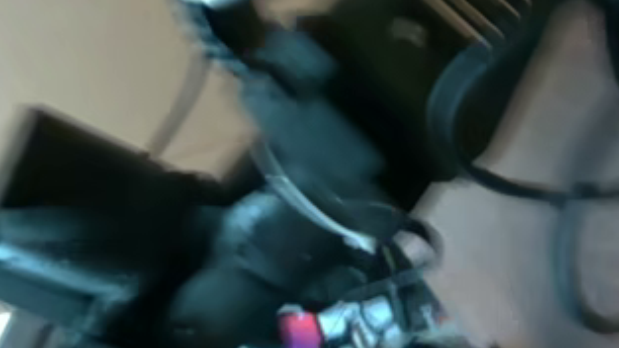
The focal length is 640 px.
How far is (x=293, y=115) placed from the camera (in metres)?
0.177

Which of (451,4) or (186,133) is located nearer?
(451,4)

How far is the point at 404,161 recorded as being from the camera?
188 millimetres

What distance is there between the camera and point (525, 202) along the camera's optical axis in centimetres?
36.7

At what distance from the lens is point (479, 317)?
0.531 m

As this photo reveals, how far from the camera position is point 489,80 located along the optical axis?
0.186 meters

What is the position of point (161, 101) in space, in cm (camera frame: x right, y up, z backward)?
(-20.8, 10.1, -87.6)

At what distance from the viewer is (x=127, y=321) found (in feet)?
0.764

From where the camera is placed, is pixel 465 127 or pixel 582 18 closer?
pixel 465 127

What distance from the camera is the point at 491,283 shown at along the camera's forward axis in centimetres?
47.4

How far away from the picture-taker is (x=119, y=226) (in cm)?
20.9

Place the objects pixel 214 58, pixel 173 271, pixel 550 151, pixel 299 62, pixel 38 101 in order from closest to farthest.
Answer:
1. pixel 299 62
2. pixel 214 58
3. pixel 173 271
4. pixel 550 151
5. pixel 38 101

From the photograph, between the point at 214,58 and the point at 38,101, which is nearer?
the point at 214,58

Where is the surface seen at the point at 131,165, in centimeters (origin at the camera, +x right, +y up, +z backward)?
(-6.3, 0.3, -22.0)

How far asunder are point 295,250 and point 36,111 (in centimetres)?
10.0

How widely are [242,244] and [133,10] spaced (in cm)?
70.6

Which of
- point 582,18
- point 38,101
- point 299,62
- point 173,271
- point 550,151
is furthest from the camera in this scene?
point 38,101

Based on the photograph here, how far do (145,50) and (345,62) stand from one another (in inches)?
28.61

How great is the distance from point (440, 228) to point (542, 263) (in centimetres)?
19.5

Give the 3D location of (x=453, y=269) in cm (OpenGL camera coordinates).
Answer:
(12.1, -8.2, -56.6)

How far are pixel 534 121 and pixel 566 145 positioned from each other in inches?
1.06

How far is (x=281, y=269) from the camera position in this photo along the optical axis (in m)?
0.217
